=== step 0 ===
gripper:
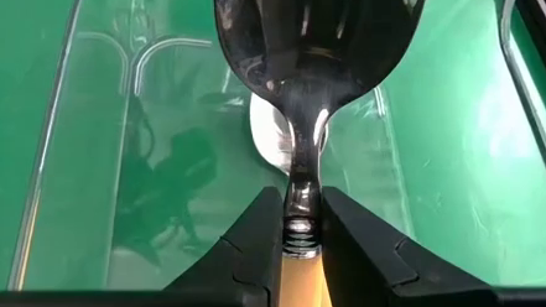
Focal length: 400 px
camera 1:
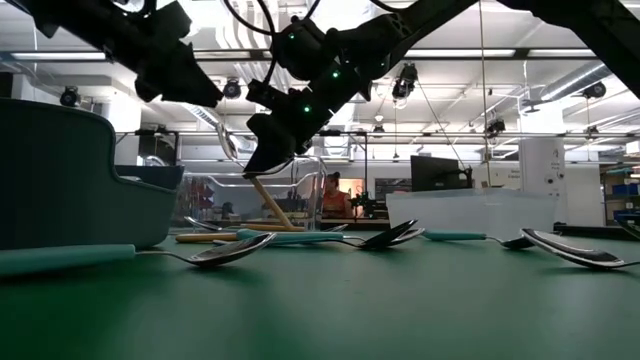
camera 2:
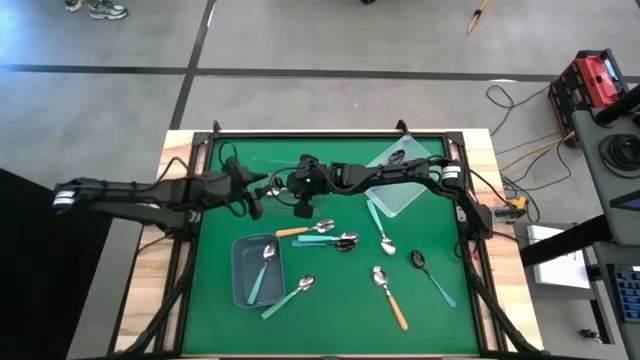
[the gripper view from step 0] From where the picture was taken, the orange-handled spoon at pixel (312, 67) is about 3.8 in away.
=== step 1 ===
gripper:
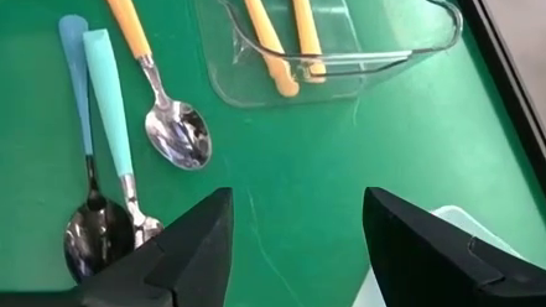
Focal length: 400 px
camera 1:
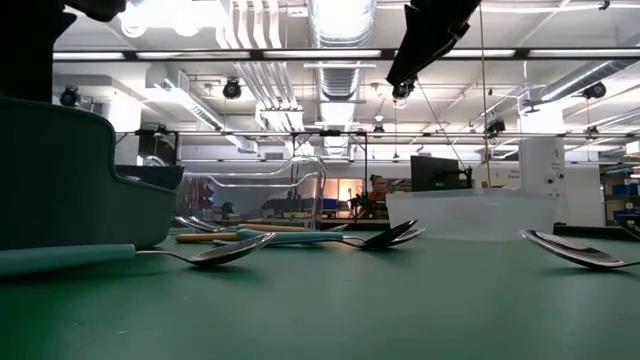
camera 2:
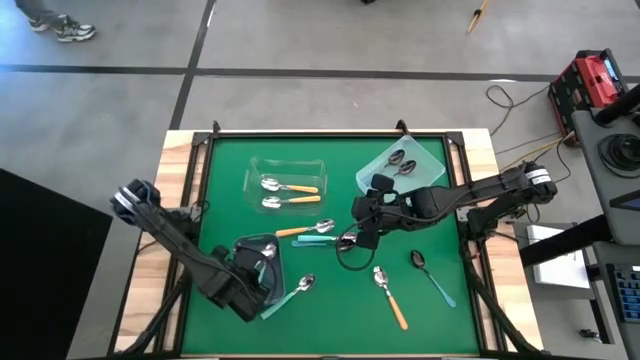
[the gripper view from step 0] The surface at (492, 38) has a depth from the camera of 11.8 in.
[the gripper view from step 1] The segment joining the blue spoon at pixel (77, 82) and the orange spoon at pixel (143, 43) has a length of 2.2 in.
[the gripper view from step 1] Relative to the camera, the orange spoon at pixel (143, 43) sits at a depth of 11.8 in.
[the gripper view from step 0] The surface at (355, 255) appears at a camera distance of 3.0 in.
